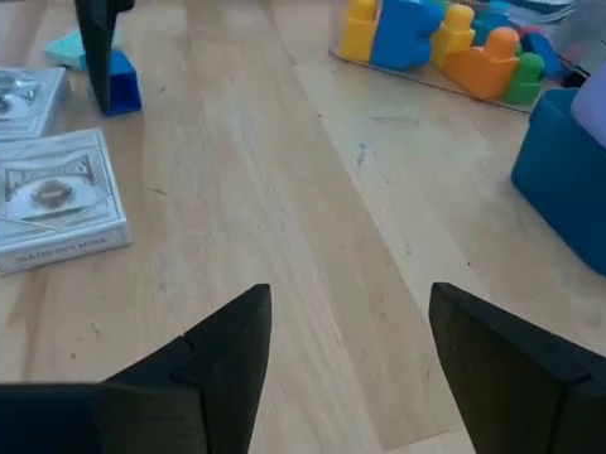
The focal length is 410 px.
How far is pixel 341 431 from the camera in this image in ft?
0.567

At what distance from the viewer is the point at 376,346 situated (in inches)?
7.98

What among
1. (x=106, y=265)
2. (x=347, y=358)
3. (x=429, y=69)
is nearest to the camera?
(x=347, y=358)

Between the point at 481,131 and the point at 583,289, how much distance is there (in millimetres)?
170

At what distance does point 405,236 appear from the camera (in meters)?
0.258

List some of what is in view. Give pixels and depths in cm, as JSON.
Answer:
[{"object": "packs", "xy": [53, 203], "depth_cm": 22.0}, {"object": "small blue brick", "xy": [121, 81], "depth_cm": 30.3}]

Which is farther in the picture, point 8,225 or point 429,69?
point 429,69

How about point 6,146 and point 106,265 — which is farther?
point 6,146

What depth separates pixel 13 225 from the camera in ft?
0.680

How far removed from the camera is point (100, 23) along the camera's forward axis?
202 millimetres

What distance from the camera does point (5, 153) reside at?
0.799ft

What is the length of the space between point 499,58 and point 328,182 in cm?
22.8

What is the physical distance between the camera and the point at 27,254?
0.669 feet

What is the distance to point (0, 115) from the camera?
0.263 metres

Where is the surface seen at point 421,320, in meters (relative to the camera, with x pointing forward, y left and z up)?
(0.216, -0.063, -0.050)

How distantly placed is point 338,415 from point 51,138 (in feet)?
0.776

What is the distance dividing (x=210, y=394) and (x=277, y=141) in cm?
26.7

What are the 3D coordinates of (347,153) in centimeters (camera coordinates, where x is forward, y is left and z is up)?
(31.2, -3.5, 5.7)
